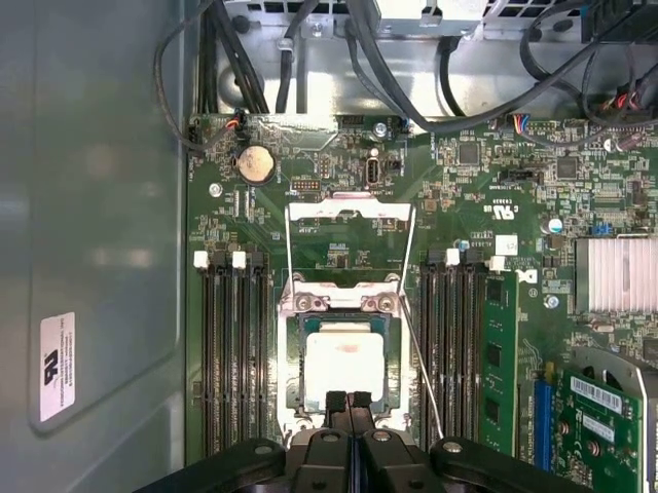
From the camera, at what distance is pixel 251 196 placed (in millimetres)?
234

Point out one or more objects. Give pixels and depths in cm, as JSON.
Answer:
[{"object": "cpu cover", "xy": [350, 211], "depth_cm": 23.1}, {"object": "thin locking lever", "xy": [422, 371], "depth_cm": 23.2}]

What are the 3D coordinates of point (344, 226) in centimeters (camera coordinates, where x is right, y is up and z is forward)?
(1.0, 1.4, 23.4)

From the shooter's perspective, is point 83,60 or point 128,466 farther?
point 128,466

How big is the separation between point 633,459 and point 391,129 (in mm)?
193

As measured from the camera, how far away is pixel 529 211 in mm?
236

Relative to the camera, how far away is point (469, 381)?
232 millimetres

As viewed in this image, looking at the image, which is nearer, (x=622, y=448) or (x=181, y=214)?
(x=622, y=448)

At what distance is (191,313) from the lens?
9.18 inches

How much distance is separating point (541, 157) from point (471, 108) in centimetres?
5.1

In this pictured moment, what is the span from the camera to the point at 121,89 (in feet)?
0.533

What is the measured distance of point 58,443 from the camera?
0.408 ft

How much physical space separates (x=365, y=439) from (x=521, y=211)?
17.7 centimetres

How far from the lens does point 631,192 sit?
237 millimetres

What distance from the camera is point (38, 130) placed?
0.373 ft

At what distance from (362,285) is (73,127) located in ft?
0.507

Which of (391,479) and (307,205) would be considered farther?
(307,205)

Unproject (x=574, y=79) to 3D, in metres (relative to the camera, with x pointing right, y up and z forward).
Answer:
(0.153, 0.106, 0.249)
